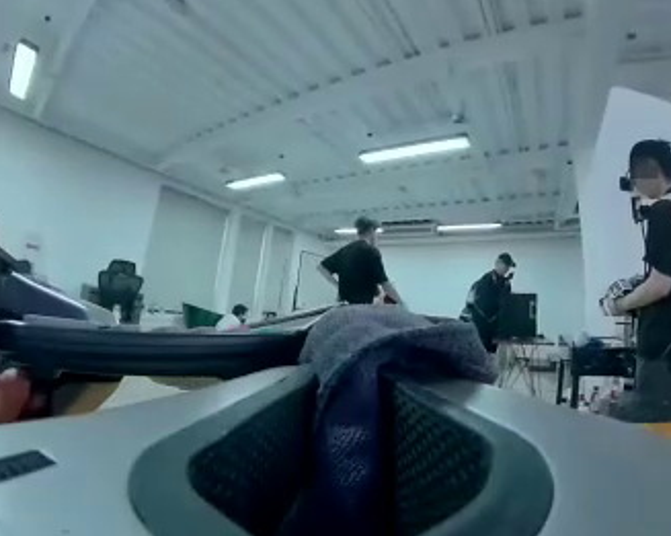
depth at point column 302, row 37 - 2.0 m.
point column 138, row 103 distance from viewpoint - 3.0 m.
point column 222, row 52 distance to camera - 2.2 m.
point column 120, row 181 camera distance - 4.3 m.
sensor-to-point column 103, row 11 distance - 1.6 m.
point column 206, row 83 vs point column 577, row 263 nearer - Point column 206, row 83.
dist point column 302, row 37 to point column 577, row 263 - 5.4 m.
direct distance point column 138, row 103–point column 103, row 11 - 1.4 m.
